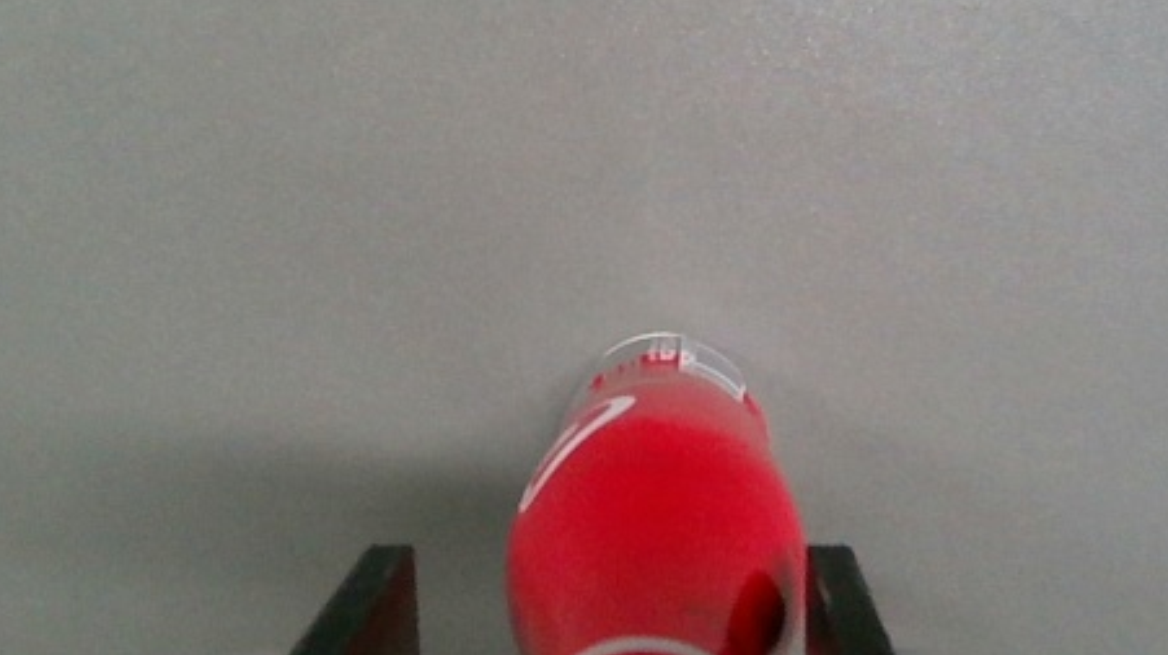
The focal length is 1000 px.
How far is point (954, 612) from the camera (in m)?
0.28
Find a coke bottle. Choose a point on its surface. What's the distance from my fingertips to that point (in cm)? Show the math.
Where the fingertips would meet: at (596, 587), depth ≈ 15.5 cm
Coke bottle: at (656, 539), depth ≈ 13.2 cm
Forward = object depth − fingertip depth = 13.2 − 15.5 = -2.3 cm
Right of the fingertips ≈ 0.9 cm
Down from the fingertips ≈ -1.4 cm
Total distance = √(forward² + right² + down²) = √((-2.3)² + 0.9² + (-1.4)²) = 2.8 cm
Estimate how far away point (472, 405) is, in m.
0.27
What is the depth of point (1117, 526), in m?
0.28
